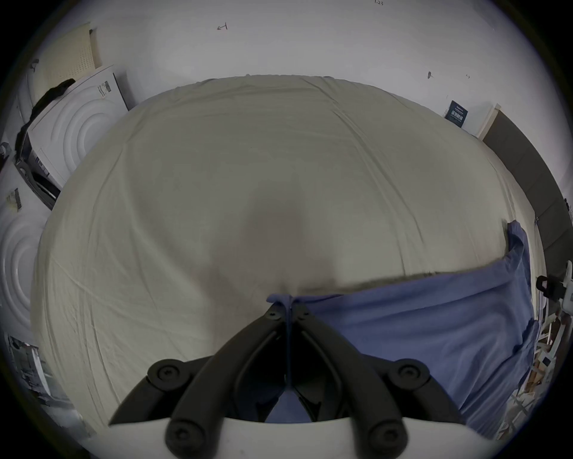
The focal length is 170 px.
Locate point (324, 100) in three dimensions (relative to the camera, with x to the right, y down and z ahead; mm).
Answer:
(83, -287, 298)

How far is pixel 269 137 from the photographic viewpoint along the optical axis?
0.688ft

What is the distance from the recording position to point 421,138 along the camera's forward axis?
0.26 m

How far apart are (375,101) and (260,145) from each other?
1.339ft

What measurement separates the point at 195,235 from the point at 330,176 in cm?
15.2

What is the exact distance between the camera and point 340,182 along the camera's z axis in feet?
0.57

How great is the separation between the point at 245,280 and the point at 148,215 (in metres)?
0.14

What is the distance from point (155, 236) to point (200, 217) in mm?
55

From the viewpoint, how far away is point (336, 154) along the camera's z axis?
197mm

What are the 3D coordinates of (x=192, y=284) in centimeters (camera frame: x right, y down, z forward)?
(-7.8, 4.5, 12.2)

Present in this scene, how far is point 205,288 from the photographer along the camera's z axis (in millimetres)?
121

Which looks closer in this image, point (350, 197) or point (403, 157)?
point (350, 197)

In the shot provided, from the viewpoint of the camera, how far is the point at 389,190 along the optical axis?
174 millimetres

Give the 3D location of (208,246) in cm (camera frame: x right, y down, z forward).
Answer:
(-6.9, 1.4, 13.8)

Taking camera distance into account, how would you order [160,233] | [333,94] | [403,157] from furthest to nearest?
[333,94], [403,157], [160,233]

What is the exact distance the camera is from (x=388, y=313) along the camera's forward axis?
0.475ft

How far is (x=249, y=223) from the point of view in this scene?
0.15m

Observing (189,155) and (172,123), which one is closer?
(189,155)

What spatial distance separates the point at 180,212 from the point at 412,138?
414 millimetres

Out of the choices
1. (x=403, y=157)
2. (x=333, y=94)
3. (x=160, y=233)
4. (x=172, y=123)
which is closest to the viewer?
(x=160, y=233)

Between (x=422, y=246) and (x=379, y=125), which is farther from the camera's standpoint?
(x=379, y=125)

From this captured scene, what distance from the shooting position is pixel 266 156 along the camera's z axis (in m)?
0.19

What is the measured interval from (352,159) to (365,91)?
45.8cm
